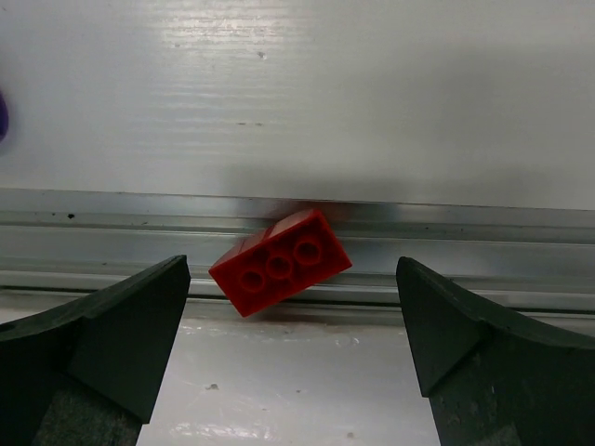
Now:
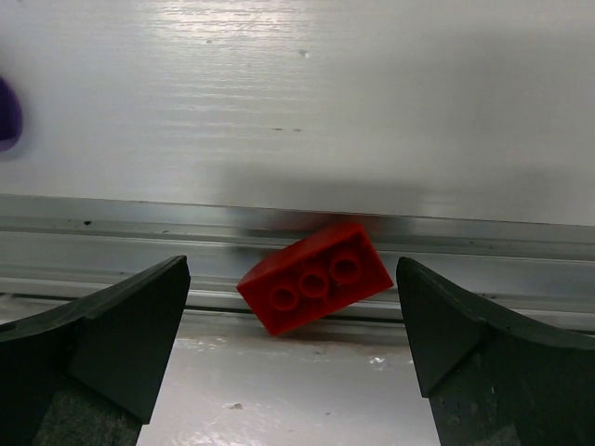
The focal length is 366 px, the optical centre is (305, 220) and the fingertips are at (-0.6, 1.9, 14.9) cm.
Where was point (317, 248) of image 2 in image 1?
[280, 232]
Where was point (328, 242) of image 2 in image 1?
[291, 227]
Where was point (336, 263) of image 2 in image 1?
[299, 246]
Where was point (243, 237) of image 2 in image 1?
[216, 225]
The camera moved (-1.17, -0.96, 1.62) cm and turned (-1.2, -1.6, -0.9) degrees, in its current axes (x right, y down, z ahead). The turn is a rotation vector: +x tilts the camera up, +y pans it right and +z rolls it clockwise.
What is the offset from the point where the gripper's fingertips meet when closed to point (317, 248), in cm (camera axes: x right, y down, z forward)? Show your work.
Match in image 1: (280, 232)
Lens distortion: small
With the camera's turn undone = (280, 232) rotated by (1.2, 1.6, 0.9) degrees = (290, 224)
Disparity in x = 290 - 317 = -27 px
Pixels from centre = 290 - 305 = -15 px
Depth = (focal length * move right - pixels from centre * move ahead) / disparity = (366 * (-1.17) - (-15) * 1.62) / (-27) = (-428.22 - (-24.3)) / (-27) = -403.92 / (-27) = 15.0 cm
Right of the camera = (x - centre x) * depth / focal length = (317 - 305) * 15.0 / 366 = 0.5 cm
Down from the camera = (y - centre y) * depth / focal length = (248 - 220) * 15.0 / 366 = 1.1 cm
Offset = (right, down, depth) - fingertips = (0.5, 1.1, 15.0) - (-0.6, 1.9, 14.9) = (1.1, -0.8, 0.1) cm
Between the fingers? maybe
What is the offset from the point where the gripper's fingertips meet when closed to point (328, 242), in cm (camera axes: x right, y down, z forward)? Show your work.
Match in image 1: (291, 227)
Lens distortion: small
With the camera's turn undone = (291, 227) rotated by (1.2, 1.6, 0.9) degrees = (301, 219)
Disparity in x = 301 - 328 = -27 px
Pixels from centre = 301 - 305 = -4 px
Depth = (focal length * move right - pixels from centre * move ahead) / disparity = (366 * (-1.17) - (-4) * 1.62) / (-27) = (-428.22 - (-6.48)) / (-27) = -421.74 / (-27) = 15.6 cm
Right of the camera = (x - centre x) * depth / focal length = (328 - 305) * 15.6 / 366 = 1.0 cm
Down from the camera = (y - centre y) * depth / focal length = (242 - 220) * 15.6 / 366 = 0.9 cm
Offset = (right, down, depth) - fingertips = (1.0, 0.9, 15.6) - (-0.6, 1.9, 14.9) = (1.6, -1.0, 0.7) cm
Between the fingers? maybe
